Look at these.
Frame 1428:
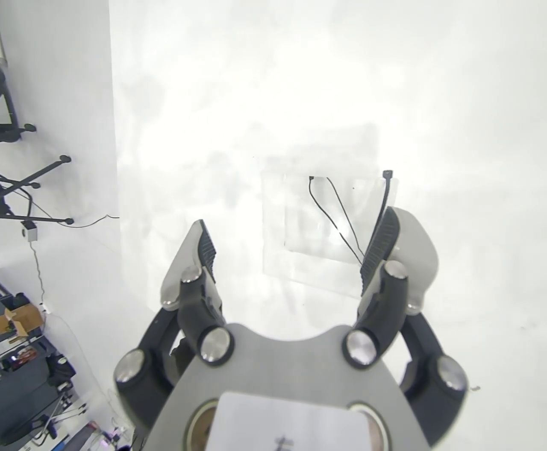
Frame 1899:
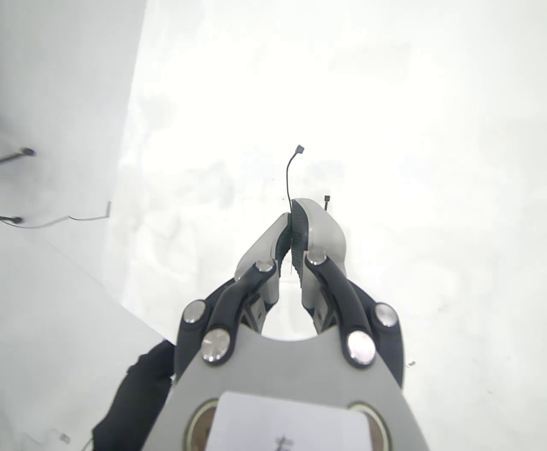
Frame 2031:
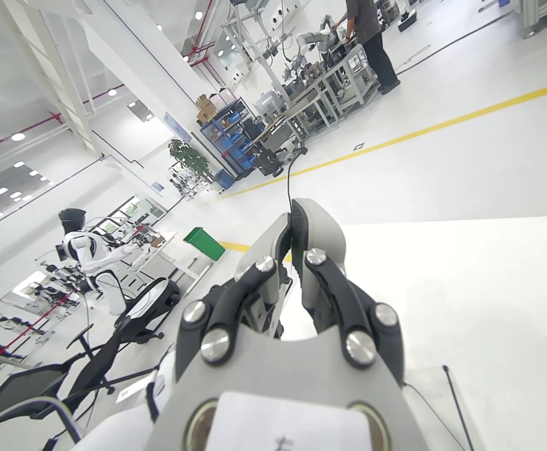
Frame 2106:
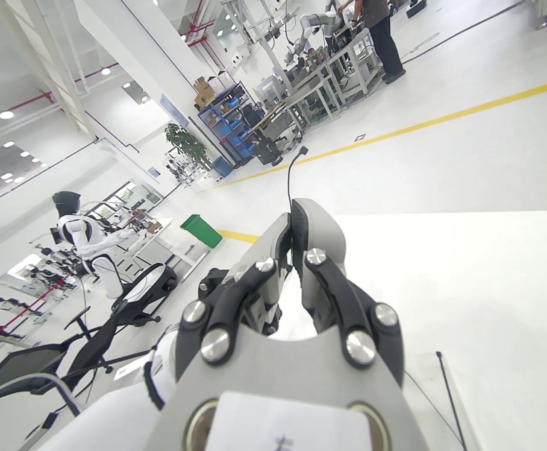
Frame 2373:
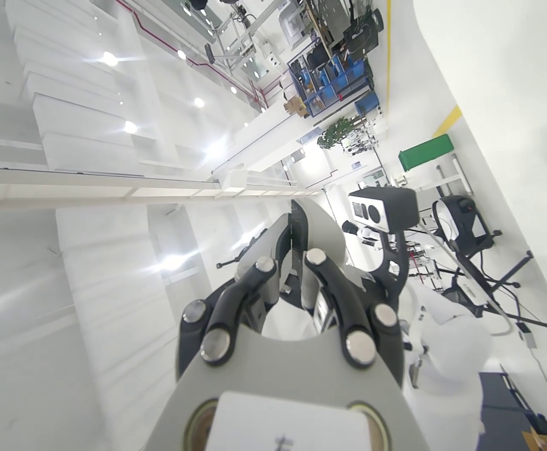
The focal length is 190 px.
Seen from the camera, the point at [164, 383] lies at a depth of 4.249 m.
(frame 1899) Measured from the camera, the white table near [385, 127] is 0.190 m away.
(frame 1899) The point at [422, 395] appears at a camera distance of 0.220 m.
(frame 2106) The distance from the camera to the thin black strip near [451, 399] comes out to 0.208 m.
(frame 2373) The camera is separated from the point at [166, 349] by 4.441 m.
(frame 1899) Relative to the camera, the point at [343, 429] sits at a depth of 0.044 m.
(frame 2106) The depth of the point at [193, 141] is 5.054 m.
